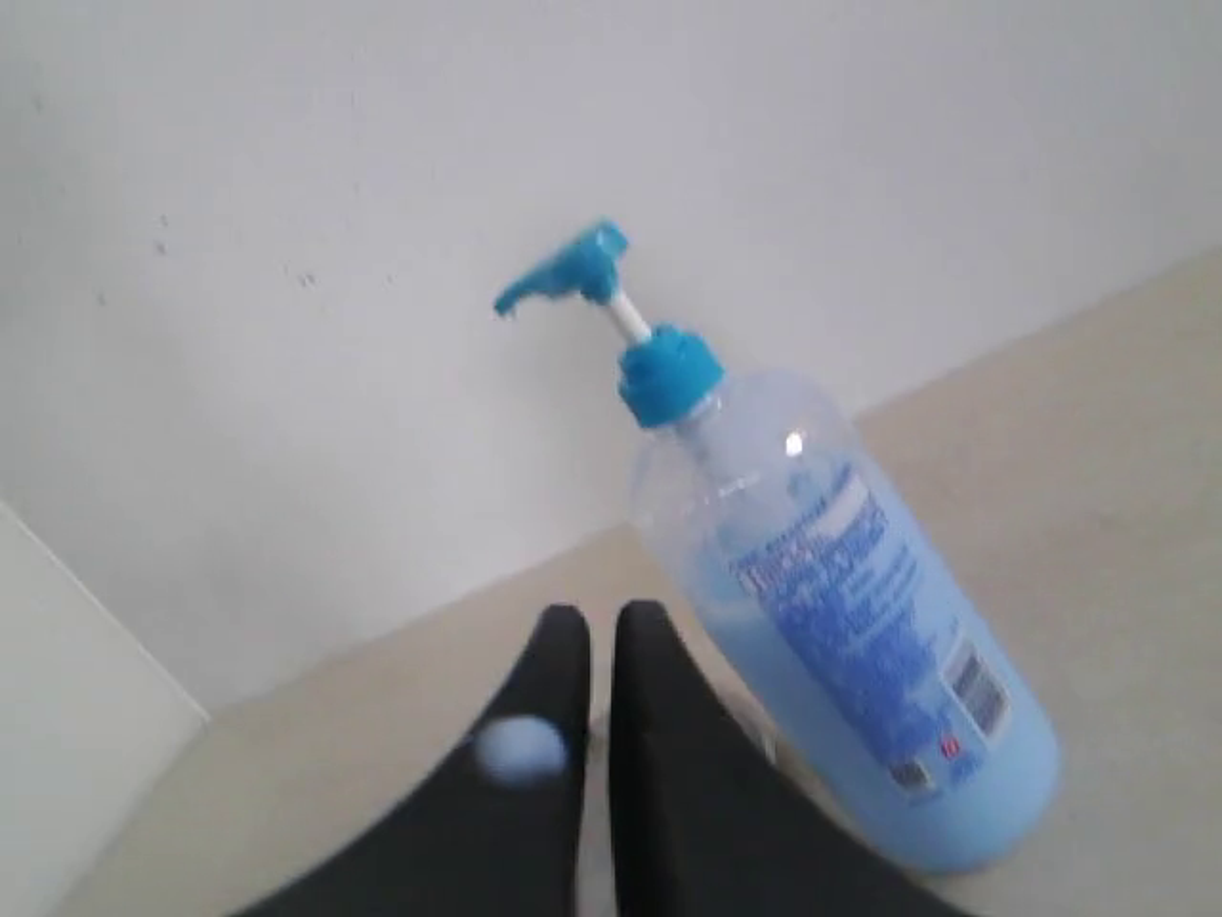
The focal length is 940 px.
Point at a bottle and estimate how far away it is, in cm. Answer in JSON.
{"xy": [812, 577], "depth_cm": 26.8}
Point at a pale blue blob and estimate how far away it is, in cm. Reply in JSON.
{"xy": [520, 749], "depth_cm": 8.1}
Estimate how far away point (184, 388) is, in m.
0.713
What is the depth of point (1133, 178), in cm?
52.4
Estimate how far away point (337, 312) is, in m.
0.654
